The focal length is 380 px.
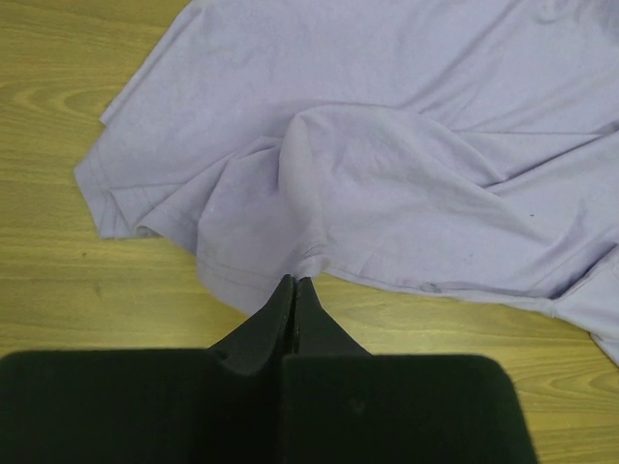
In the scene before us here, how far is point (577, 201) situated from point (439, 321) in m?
0.175

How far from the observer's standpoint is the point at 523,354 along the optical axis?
344 mm

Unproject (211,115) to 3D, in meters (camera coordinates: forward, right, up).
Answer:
(0.284, -0.073, 0.087)

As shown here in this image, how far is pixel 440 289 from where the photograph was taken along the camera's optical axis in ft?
1.067

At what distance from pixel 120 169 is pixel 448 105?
0.268m

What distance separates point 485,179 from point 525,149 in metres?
0.047

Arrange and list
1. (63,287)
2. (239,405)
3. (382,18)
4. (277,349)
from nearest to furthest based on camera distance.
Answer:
(239,405) < (277,349) < (63,287) < (382,18)

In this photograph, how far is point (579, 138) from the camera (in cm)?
34.7

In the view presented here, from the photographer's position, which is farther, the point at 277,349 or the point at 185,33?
the point at 185,33

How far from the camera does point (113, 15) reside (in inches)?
10.62

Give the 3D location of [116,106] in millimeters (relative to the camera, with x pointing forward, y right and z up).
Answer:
(271, -138, 90)

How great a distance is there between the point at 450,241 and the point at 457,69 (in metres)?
0.148

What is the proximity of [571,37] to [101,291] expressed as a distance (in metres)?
0.456

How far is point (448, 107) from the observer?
323mm

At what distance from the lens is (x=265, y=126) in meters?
0.293

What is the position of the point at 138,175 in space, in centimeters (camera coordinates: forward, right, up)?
(27.5, -12.4, 4.1)

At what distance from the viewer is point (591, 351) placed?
0.360 meters

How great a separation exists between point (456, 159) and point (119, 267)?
28.4cm

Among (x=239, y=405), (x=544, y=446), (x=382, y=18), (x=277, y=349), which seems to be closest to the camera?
(x=239, y=405)

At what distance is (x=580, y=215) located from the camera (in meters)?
0.350

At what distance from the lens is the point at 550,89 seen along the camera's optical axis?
0.342 meters

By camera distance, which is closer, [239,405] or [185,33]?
[239,405]

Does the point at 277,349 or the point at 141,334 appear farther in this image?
the point at 141,334
